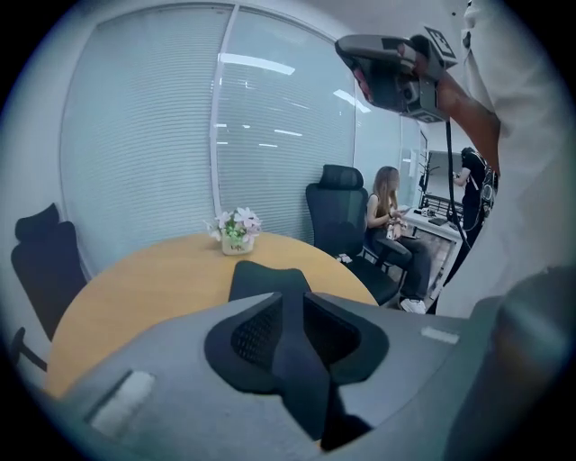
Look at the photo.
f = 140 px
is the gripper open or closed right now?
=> it looks open, with a gap between the two dark fingers.
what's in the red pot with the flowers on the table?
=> the pot isn't red, it's a clear or pale container holding white and pinkish flowers with some green.
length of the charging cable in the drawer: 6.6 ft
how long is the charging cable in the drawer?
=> the charging cable is 6.6 ft long.
I'd like to know which is nearer the camera: the black office chair @ (x=338, y=211) or the spot @ (x=269, y=282).
=> The spot @ (x=269, y=282) is closer.
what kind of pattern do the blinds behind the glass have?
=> thin horizontal slats
